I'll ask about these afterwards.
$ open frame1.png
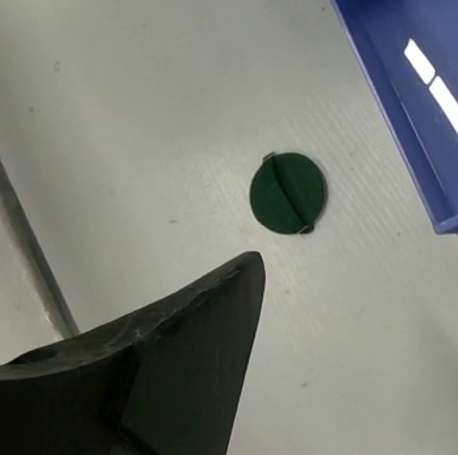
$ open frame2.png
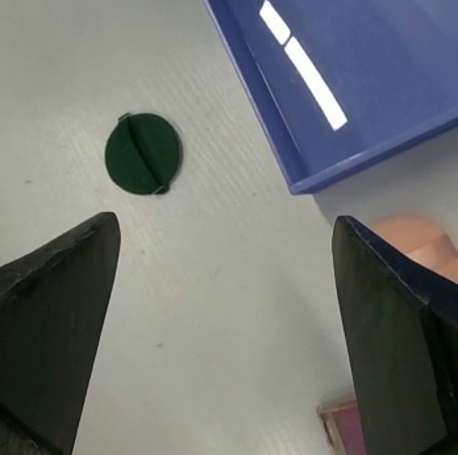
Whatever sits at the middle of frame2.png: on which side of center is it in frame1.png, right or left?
right
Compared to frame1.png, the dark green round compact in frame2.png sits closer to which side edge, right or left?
left
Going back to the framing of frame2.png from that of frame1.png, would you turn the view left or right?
right
